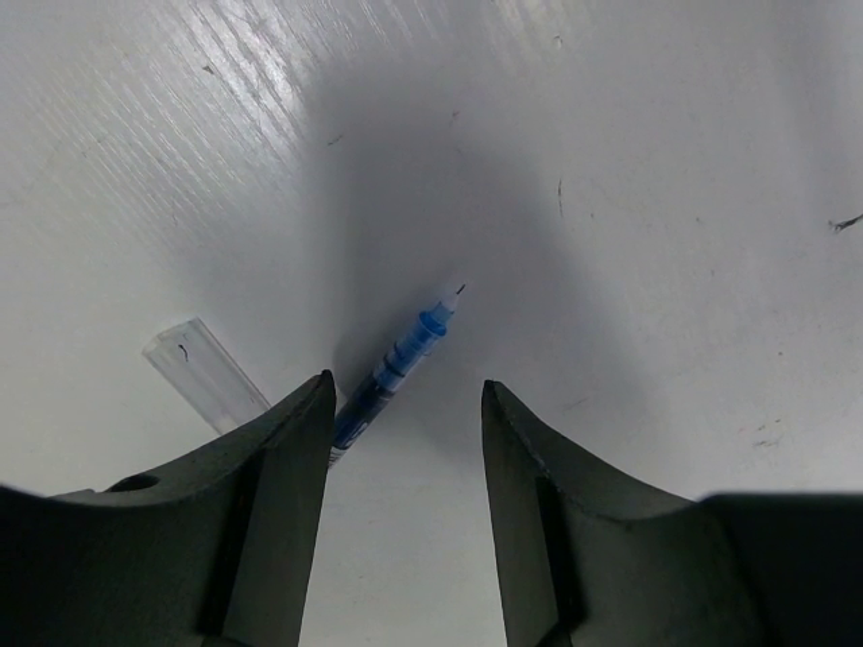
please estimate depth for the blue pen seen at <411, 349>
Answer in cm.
14.9 cm
